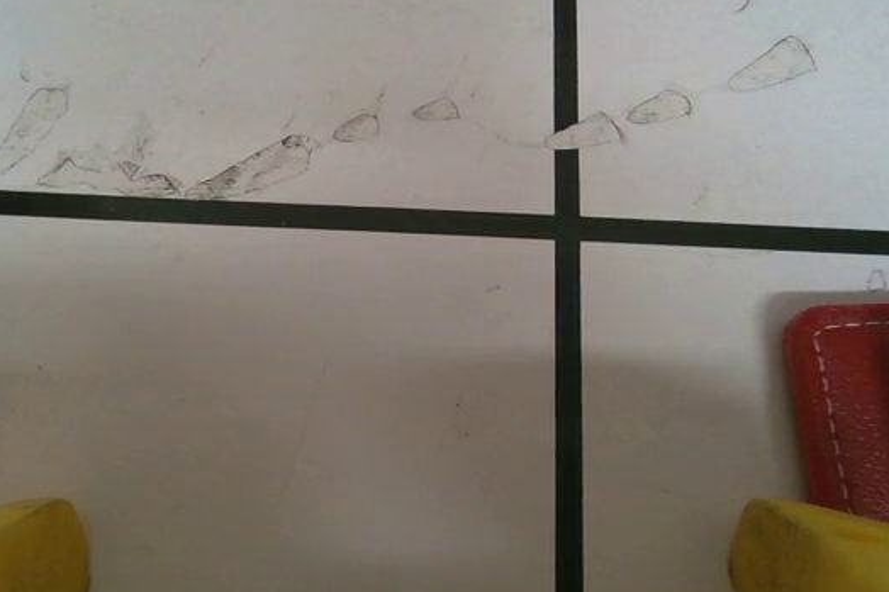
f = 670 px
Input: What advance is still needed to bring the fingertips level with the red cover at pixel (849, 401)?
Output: About 1.0 centimeters
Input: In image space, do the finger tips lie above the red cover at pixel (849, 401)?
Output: No
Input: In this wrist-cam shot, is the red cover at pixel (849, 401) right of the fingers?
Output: Yes
